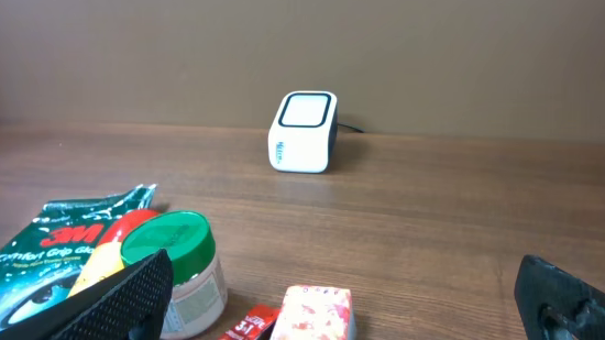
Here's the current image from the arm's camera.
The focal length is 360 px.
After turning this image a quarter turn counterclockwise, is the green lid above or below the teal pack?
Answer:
above
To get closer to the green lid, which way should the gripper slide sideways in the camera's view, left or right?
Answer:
left
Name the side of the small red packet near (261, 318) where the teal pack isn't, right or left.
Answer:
right
